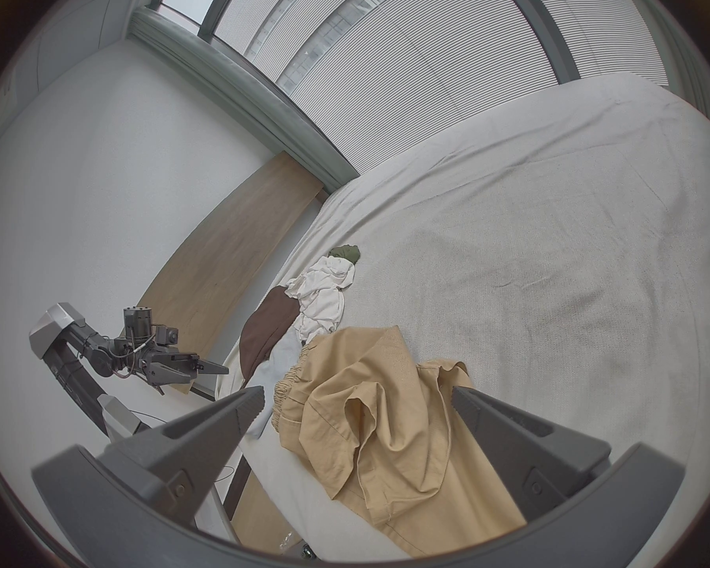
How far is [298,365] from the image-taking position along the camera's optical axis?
0.346 m

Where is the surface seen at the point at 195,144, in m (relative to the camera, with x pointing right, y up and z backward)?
(-0.952, 0.832, -0.878)

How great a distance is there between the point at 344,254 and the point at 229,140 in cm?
124.9

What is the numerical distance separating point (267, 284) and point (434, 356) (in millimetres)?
1025

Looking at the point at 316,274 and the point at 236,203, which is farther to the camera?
the point at 236,203

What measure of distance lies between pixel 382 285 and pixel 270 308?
40.7cm

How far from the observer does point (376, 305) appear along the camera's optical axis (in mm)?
401

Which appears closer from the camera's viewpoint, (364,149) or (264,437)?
(264,437)

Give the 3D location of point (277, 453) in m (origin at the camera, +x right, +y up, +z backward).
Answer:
(-0.156, -0.337, -0.317)

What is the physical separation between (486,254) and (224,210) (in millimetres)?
1156

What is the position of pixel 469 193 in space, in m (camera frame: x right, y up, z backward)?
(0.254, 0.200, -0.393)

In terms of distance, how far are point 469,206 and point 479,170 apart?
147 mm

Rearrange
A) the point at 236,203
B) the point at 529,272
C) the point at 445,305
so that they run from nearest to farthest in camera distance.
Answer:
1. the point at 529,272
2. the point at 445,305
3. the point at 236,203

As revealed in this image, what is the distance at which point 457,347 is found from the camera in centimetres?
24.0

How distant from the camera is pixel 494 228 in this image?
0.300 metres

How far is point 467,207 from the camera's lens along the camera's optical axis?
375 millimetres

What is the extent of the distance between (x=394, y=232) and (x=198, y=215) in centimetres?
102.1

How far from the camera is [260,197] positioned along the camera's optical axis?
107.7 centimetres

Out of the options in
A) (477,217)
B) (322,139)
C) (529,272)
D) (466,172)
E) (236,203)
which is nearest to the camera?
(529,272)

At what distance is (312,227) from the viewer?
3.708 ft

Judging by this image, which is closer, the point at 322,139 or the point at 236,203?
the point at 236,203

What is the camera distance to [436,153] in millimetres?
666

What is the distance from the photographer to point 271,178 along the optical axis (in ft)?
3.741
